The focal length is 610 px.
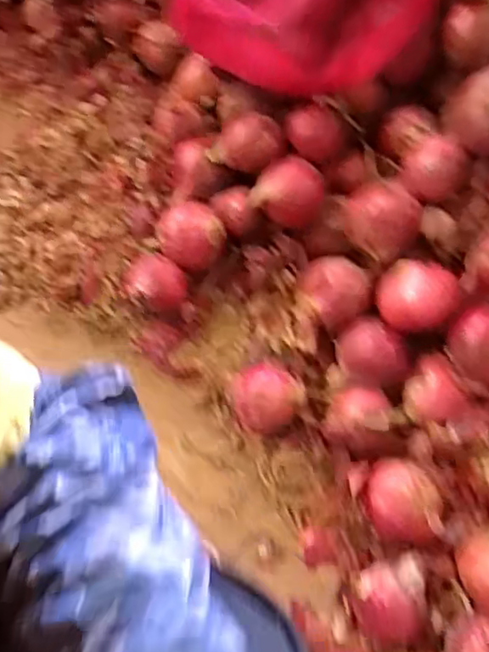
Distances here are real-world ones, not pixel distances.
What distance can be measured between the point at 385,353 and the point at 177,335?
0.829ft

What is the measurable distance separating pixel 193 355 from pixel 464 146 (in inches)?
15.32

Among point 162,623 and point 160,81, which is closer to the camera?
point 162,623

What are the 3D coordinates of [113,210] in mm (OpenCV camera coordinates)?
(-181, -158, 823)

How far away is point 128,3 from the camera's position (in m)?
0.842

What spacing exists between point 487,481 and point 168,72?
668 mm

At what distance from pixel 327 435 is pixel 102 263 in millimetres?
360

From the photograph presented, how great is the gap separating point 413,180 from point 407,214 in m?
0.061

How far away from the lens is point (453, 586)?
665 mm

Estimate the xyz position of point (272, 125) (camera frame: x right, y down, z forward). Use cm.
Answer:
(3.5, -24.8, 74.4)

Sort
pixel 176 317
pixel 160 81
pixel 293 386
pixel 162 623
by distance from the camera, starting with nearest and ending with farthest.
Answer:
pixel 162 623, pixel 293 386, pixel 176 317, pixel 160 81

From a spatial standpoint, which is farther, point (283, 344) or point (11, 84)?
point (11, 84)

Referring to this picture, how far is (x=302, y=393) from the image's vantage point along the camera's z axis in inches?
26.81

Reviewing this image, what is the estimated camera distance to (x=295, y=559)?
0.686 metres

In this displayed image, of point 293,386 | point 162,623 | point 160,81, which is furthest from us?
point 160,81

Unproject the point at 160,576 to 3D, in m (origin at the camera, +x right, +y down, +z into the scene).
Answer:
(-0.029, 0.087, 0.215)

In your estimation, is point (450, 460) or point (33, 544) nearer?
point (33, 544)

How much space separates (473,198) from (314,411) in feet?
0.984

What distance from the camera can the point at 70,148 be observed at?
2.810ft

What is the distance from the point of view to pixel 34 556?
22.0 centimetres

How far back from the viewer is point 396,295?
2.213 feet

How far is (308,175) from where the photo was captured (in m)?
0.714

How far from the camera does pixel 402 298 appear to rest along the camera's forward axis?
67.4cm
